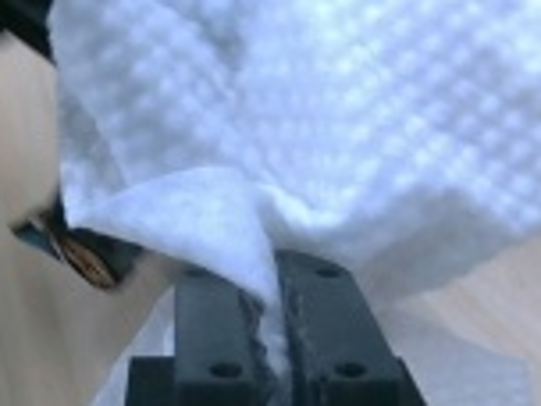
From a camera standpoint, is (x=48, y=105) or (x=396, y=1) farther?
(x=48, y=105)

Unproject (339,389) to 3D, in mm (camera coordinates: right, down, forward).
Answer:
(7, 18, 74)

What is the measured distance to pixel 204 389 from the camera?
7.4 centimetres

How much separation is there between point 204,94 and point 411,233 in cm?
3.5

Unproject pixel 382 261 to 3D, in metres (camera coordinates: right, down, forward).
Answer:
(0.016, 0.009, 0.113)

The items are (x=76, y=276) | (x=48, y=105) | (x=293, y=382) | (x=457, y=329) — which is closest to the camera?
(x=293, y=382)

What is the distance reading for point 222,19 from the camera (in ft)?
0.409

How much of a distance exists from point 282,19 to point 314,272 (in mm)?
41

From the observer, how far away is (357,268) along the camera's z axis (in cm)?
11.2

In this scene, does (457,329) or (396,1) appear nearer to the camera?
(396,1)

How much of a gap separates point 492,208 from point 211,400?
0.054 m

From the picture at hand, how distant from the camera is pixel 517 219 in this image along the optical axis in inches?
4.40

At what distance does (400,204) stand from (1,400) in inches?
7.02

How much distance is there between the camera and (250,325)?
92 millimetres

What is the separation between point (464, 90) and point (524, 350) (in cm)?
11.1

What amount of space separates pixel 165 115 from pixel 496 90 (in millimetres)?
44

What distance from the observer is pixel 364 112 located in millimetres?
108

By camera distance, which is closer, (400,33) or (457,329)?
(400,33)

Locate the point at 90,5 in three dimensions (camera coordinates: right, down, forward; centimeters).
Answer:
(-2.5, -2.8, 10.9)

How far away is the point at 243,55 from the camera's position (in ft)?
0.391

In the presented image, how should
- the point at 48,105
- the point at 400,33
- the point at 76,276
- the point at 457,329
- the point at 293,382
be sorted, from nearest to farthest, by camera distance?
the point at 293,382, the point at 400,33, the point at 457,329, the point at 76,276, the point at 48,105

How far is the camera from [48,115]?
358 mm

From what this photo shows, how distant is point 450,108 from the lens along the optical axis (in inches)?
4.28
